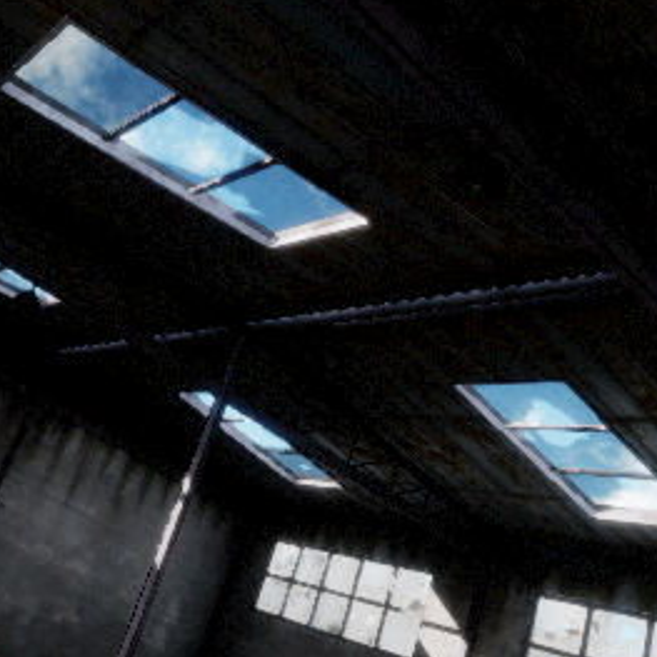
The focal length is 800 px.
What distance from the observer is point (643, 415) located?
1261 cm

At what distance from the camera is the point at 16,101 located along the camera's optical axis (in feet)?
29.2

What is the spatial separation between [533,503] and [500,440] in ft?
8.05

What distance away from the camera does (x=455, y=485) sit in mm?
17589

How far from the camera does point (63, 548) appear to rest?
66.1ft

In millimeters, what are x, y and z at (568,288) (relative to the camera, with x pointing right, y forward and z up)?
(2680, 10408, 499)

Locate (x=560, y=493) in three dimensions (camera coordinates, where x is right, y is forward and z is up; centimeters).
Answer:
(391, 1594, -293)

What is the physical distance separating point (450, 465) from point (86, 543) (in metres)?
9.94

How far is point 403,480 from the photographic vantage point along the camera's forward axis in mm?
18542

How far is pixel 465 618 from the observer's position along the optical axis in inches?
733

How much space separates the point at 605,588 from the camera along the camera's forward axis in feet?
56.2

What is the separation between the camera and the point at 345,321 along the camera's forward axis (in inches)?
507

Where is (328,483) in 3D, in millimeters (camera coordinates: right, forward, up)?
(-229, 20952, -3893)

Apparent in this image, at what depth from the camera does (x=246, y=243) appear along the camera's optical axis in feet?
37.5
